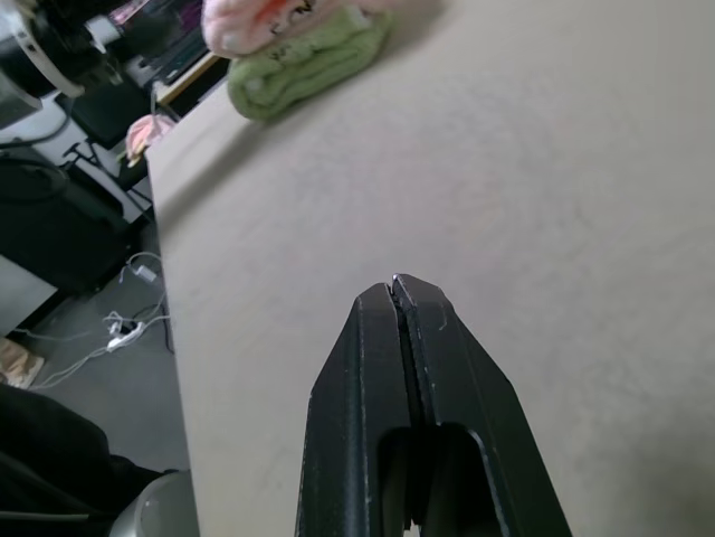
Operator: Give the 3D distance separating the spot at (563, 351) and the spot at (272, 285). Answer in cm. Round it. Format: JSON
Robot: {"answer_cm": 16}
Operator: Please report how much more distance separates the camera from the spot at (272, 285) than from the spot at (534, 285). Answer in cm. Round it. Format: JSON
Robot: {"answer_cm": 9}
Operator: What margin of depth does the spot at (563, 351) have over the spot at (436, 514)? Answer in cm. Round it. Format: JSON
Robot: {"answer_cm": 7}
